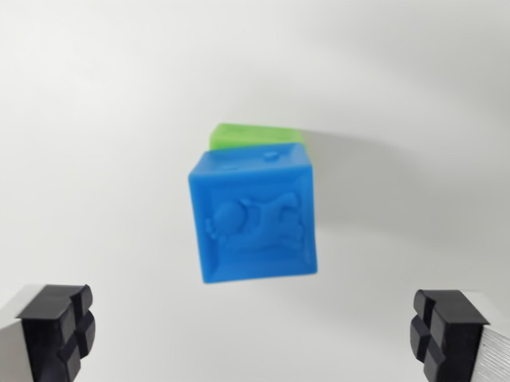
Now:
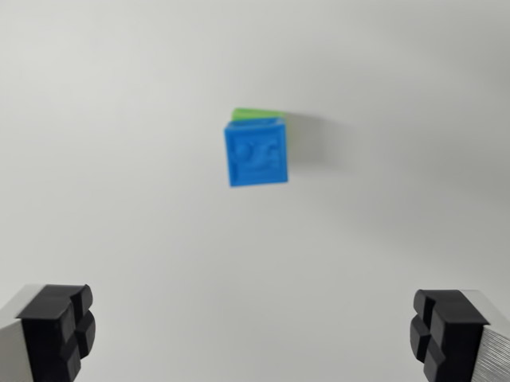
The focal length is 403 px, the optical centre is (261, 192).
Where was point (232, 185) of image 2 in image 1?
[207, 281]
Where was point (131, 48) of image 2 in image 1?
[38, 24]
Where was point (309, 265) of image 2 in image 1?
[341, 366]
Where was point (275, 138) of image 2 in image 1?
[292, 189]
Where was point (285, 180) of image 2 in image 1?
[313, 270]
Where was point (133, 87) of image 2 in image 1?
[46, 90]
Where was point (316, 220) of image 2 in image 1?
[353, 300]
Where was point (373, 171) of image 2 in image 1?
[447, 223]
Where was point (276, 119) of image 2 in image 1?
[291, 148]
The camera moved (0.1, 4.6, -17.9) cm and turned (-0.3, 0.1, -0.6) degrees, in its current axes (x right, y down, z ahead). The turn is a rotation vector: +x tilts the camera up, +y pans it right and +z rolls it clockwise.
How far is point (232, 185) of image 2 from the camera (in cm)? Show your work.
In image 1: (207, 281)
Lens distortion: small
With the camera's turn undone = (207, 281) rotated by (0.3, -0.1, 0.6) degrees = (205, 278)
Shift in y = 278 − 185 = 93 px
Pixels from centre = 278 − 192 = 86 px
Depth = (focal length × move down − pixels from centre × move ahead) / shift = (403 × 4.6 − 86 × (-17.9)) / 93 = (1853.8 − (-1539.4)) / 93 = 3393.2 / 93 = 36.5 cm
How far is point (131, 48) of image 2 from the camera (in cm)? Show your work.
In image 1: (38, 24)
Lens distortion: small
With the camera's turn undone = (38, 24) rotated by (0.3, -0.1, 0.6) degrees = (38, 19)
Shift in x = 38 − 131 = -93 px
Pixels from centre = 38 − 261 = -223 px
Depth = (focal length × move right − pixels from centre × move ahead) / shift = (403 × 0.1 − (-223) × (-17.9)) / (-93) = (40.3 − 3991.7) / (-93) = -3951.4 / (-93) = 42.5 cm
